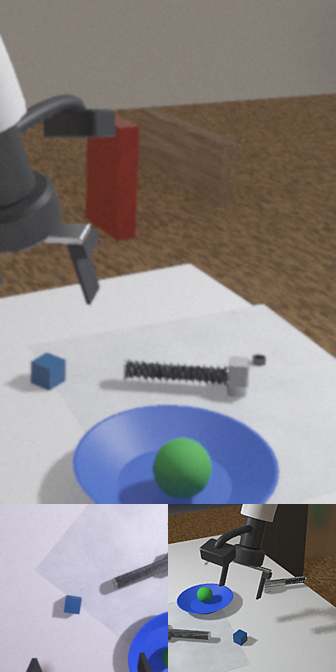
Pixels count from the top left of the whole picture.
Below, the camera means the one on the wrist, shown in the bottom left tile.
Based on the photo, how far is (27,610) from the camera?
0.713 feet

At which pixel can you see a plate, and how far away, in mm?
(165, 636), 224 mm

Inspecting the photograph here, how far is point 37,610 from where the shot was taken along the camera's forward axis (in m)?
0.218

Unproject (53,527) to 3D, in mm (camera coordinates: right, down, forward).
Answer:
(-41, -83, 211)

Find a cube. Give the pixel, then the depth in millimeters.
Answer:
(72, 604), 196 millimeters

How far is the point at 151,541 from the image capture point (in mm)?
217

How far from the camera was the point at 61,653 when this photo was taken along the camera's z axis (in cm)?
22.4

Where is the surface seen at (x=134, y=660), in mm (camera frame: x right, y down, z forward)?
(85, 123, 212)

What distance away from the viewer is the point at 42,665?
0.224 metres

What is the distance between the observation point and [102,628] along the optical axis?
0.223 metres

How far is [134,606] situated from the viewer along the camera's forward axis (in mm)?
223

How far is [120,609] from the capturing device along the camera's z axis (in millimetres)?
222

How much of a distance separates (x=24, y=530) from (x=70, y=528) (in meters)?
0.062
